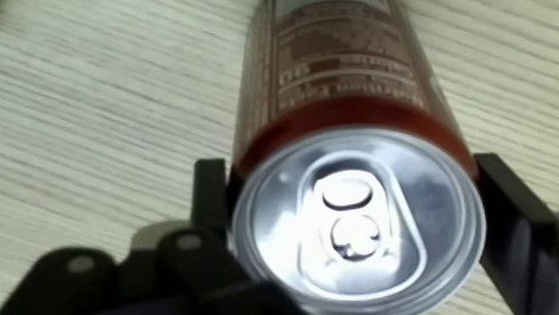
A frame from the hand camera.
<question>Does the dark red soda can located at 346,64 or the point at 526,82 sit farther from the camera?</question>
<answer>The point at 526,82.</answer>
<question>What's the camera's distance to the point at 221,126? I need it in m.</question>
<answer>0.256 m.</answer>
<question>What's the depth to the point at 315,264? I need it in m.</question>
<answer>0.151 m.</answer>
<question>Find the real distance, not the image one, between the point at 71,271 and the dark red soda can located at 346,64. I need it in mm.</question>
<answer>78 mm.</answer>
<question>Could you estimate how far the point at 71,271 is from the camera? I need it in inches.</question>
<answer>4.4 in.</answer>
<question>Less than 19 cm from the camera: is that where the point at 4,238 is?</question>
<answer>No.</answer>
